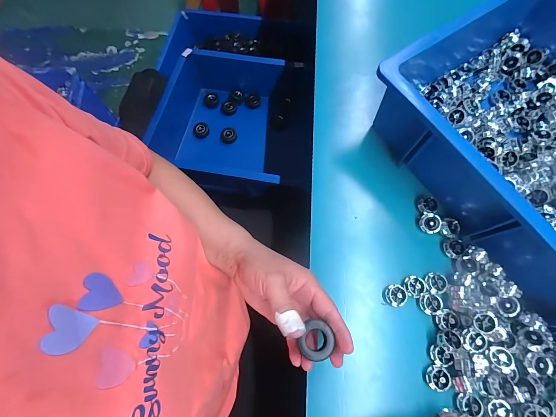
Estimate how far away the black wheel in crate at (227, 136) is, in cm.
69.6
